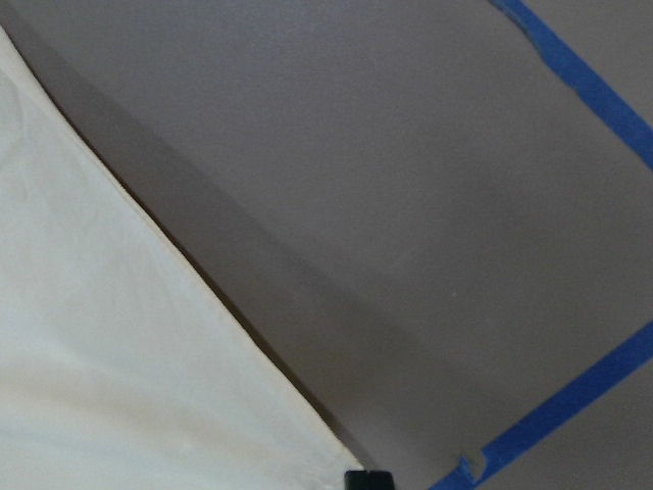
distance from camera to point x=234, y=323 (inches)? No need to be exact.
About 8 in.
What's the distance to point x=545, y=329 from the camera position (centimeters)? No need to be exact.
About 18 cm.
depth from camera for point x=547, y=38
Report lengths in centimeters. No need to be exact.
About 18 cm.
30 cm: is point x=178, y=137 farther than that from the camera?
No.
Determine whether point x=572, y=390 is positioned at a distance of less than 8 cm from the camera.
No.
